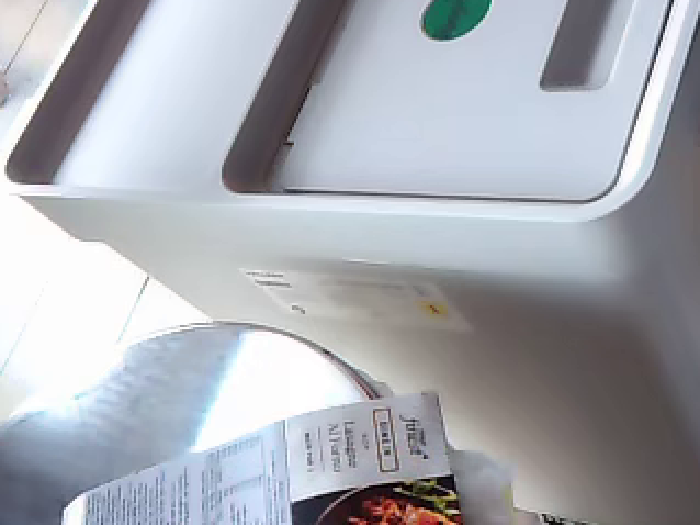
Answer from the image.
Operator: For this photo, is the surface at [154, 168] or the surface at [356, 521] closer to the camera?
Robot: That would be the surface at [356, 521].
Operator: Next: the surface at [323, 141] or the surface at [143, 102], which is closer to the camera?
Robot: The surface at [323, 141] is nearer the lens.
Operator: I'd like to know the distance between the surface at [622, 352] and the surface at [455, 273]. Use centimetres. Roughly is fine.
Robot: They're about 10 centimeters apart.
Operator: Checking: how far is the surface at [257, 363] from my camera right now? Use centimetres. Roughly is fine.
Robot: 44 centimeters, roughly.
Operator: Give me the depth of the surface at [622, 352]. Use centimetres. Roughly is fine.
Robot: The depth is 49 centimeters.
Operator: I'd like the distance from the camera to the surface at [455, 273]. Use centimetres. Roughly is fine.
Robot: 47 centimeters or so.
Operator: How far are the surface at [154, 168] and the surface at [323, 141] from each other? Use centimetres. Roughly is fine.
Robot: Straight line: 10 centimeters.
